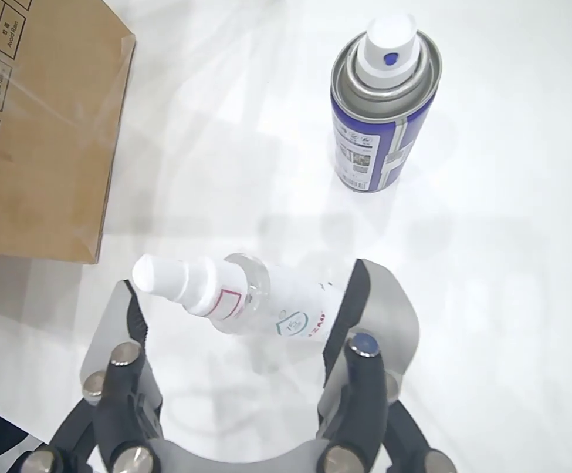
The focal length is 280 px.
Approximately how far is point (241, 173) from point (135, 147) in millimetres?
117

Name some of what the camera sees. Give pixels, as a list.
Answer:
- small clear spray bottle (261, 305)

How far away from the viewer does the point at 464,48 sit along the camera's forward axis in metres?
0.208

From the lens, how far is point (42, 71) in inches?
7.67

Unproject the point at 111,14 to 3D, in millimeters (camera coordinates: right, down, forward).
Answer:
(-158, -202, 242)

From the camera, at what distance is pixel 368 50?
0.347ft

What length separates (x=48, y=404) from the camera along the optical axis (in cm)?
25.6

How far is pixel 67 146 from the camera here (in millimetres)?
217

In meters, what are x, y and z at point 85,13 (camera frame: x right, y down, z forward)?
(-0.167, -0.188, 0.219)

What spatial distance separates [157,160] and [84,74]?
9.5cm

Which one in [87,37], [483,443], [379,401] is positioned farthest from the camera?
[87,37]

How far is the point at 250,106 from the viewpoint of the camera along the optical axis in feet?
0.789

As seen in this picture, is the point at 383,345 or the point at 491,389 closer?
the point at 383,345

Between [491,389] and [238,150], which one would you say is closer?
[491,389]

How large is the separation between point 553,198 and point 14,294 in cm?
50.2

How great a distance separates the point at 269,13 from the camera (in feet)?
0.813

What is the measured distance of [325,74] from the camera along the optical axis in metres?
0.229

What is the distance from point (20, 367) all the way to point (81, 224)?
0.201 meters
